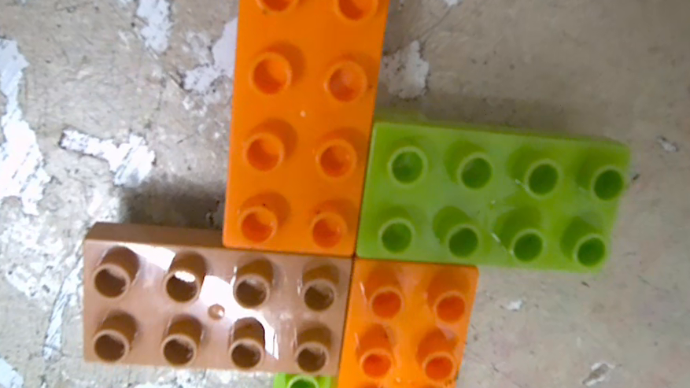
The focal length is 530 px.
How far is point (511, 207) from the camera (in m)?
0.128
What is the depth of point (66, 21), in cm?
12.8
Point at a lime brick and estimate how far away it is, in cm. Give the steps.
Location: (474, 194)
Edges: (365, 186), (616, 213)
Size in pixels = √((616 − 365)² + (213 − 186)²) = 252 px
True size ≈ 6.3 cm
Distance = focal length × true size / size in pixels = 530 × 6.3 / 252 = 13.2 cm
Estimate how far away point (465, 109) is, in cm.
14.2
